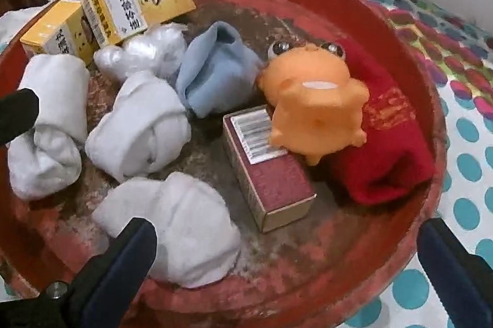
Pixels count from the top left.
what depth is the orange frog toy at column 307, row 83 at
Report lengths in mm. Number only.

153

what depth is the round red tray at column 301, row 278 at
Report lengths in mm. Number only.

156

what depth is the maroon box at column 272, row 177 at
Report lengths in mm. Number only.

157

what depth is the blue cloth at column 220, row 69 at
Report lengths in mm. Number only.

166

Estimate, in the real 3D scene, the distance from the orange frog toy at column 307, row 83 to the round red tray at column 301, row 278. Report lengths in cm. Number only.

10.0

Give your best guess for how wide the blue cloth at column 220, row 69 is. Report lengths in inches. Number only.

1.8

